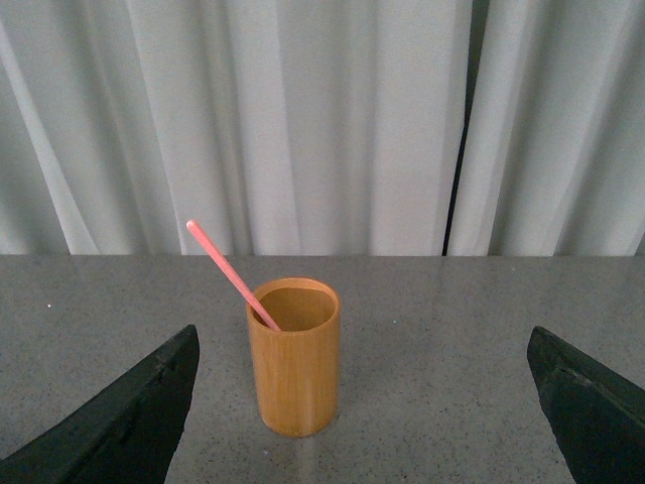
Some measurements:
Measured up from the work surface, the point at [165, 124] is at 219 mm.
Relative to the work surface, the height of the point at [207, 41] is 318 mm.
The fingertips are 274 mm off the work surface.
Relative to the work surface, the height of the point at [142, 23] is 341 mm.
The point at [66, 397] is 0 mm above the work surface.
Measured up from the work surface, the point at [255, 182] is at 127 mm.
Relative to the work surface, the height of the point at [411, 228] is 50 mm.
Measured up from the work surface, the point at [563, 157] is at 165 mm.
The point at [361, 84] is 261 mm above the work surface.
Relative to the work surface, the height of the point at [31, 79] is 281 mm.
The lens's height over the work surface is 344 mm.
